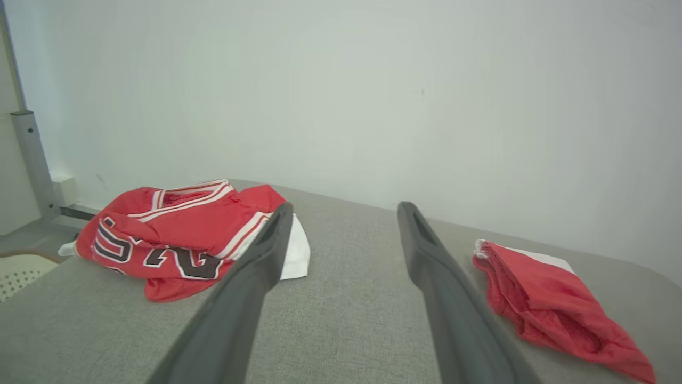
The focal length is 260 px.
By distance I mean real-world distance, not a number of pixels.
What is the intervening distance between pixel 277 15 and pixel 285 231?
65.3 cm

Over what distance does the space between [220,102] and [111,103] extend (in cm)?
32.3

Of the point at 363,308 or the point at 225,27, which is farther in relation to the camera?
the point at 225,27

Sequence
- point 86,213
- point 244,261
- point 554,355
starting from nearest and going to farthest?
point 244,261, point 554,355, point 86,213

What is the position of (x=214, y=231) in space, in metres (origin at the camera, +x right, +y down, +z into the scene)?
(-0.149, 0.033, 0.299)

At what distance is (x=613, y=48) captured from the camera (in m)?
0.52

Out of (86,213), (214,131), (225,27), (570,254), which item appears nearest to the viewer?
(570,254)

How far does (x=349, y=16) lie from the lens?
1.820 feet

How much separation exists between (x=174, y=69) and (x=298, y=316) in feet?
2.26

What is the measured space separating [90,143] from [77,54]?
0.24 meters

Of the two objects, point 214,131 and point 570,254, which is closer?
point 570,254

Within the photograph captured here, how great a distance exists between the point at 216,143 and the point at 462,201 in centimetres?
68.2

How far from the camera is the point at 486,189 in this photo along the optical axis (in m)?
0.67

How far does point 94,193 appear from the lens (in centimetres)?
79.0

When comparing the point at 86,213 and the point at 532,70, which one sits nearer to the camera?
the point at 532,70

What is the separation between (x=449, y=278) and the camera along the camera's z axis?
74 millimetres

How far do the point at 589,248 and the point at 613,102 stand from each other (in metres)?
0.40

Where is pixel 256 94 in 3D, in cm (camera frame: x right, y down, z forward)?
(-21.4, -27.0, 63.4)

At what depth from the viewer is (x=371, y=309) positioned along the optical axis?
0.29 meters

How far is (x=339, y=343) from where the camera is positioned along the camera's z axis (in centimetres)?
24.8

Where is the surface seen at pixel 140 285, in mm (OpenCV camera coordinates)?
(-217, 88, 269)

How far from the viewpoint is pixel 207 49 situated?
0.60 m

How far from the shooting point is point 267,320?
0.26m
